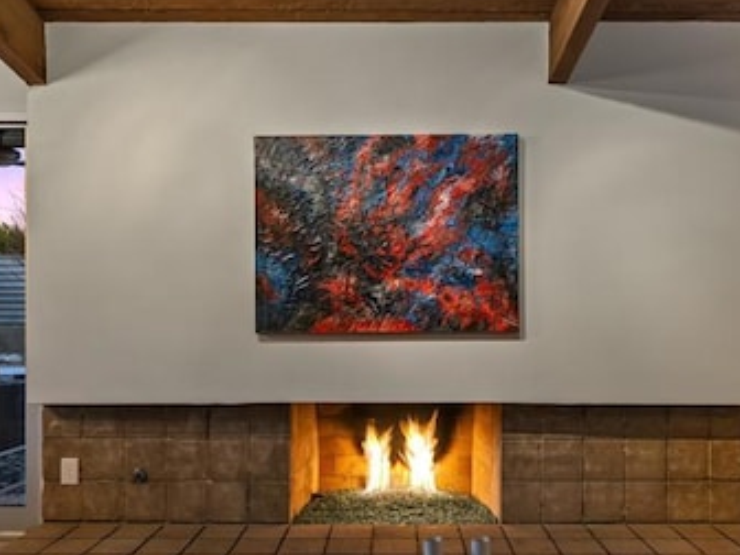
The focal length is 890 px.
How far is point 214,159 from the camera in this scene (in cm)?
393

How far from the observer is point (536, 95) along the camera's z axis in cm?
388

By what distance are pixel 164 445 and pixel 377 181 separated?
59.9 inches

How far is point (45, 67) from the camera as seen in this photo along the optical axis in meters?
3.97

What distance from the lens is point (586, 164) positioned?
3.85 m

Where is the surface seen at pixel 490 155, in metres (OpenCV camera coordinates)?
(0.52, -0.53, 3.86)

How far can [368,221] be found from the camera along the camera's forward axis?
3897mm

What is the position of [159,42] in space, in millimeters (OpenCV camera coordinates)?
(-920, -1026, 3957)

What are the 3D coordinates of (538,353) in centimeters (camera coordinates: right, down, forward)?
(74, 33, 384)

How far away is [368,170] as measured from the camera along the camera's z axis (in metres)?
3.90

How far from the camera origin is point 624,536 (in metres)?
3.70

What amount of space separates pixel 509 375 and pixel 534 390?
125 mm

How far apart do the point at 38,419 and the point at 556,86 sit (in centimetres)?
281

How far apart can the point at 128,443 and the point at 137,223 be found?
99cm

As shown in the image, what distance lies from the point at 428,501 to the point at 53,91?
8.40 feet

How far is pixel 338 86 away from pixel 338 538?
1.95m

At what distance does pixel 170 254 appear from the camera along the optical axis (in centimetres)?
392

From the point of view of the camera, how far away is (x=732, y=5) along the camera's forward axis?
3.75 m
